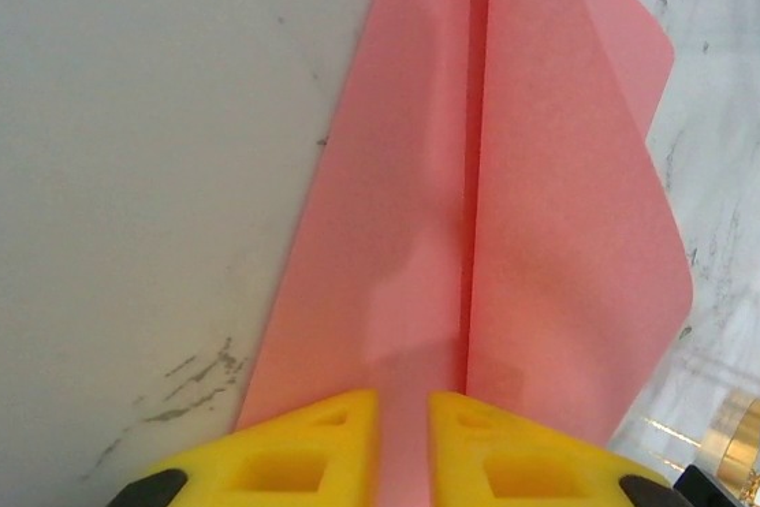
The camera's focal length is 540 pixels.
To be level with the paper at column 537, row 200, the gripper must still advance 2.5 centimetres.
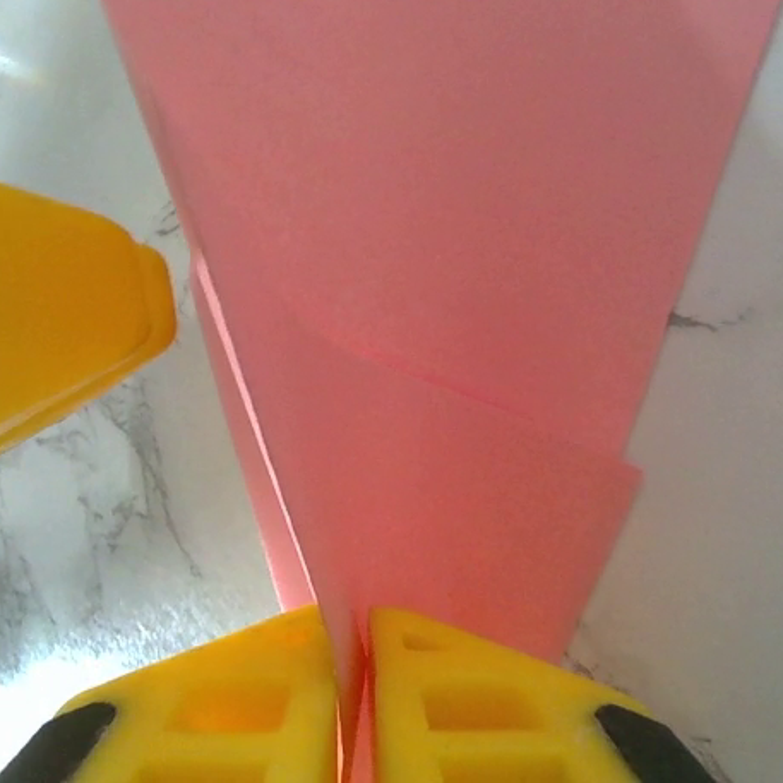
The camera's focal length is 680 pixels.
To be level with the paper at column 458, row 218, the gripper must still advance 3.2 centimetres.
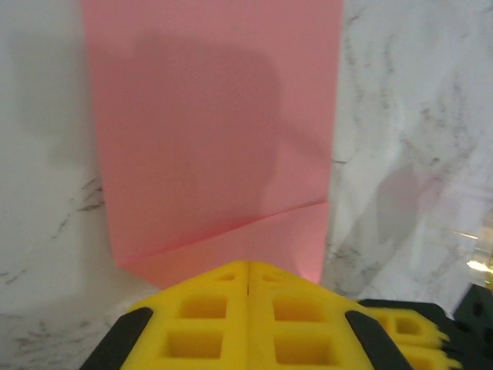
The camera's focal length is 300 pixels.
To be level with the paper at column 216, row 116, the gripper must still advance 2.8 centimetres.
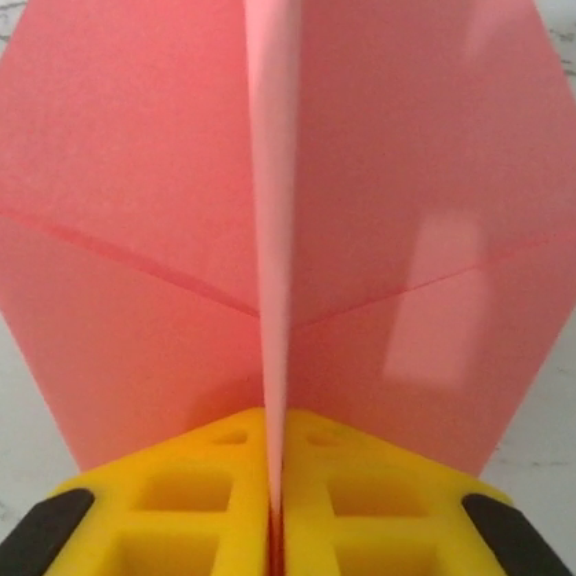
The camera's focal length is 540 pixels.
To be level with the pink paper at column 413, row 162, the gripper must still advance 1.8 centimetres.
